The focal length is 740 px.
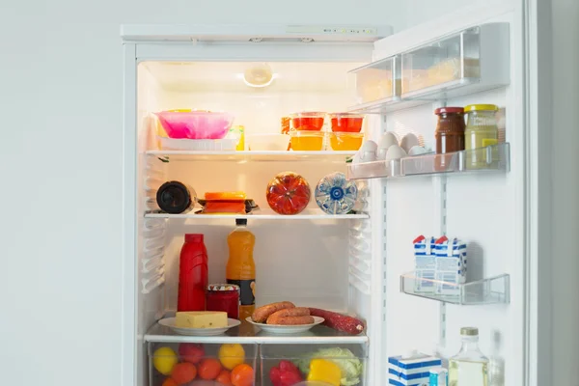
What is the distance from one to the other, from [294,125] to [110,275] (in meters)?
0.89

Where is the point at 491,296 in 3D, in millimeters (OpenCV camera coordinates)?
(442, 227, 1609)

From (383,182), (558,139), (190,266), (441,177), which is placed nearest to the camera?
(558,139)

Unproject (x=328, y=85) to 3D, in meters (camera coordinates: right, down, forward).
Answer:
(0.15, -0.41, 2.78)

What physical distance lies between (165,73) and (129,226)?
59 centimetres

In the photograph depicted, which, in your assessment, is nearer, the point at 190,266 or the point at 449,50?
the point at 449,50

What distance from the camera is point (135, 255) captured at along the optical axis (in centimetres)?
235

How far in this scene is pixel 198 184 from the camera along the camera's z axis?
2906 mm

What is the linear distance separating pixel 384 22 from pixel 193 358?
1.37 metres

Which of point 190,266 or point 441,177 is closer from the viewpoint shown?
point 441,177

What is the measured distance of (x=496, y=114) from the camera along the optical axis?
5.44ft

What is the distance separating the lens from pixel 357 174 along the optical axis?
2141 mm

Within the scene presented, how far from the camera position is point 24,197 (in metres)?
2.74

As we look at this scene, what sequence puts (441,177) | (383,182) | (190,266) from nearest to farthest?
(441,177)
(383,182)
(190,266)

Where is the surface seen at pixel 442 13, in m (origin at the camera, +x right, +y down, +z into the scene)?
(0.48, -0.56, 2.31)

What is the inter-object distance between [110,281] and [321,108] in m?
1.05

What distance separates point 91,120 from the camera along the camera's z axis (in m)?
2.72

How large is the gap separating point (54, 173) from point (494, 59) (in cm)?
174

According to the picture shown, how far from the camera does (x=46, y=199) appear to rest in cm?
273

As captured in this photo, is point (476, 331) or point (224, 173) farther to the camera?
point (224, 173)

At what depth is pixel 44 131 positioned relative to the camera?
271 centimetres

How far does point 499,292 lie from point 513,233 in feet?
0.44

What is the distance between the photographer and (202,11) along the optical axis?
2.70m
